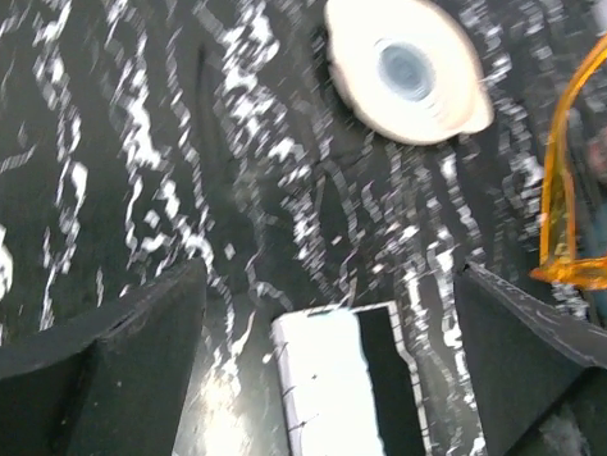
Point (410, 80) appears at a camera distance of 22 inches.
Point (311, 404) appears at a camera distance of 16 inches.
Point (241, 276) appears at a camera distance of 17 inches.
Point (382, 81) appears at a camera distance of 21 inches.
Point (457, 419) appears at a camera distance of 18 inches.
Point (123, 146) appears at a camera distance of 17 inches.
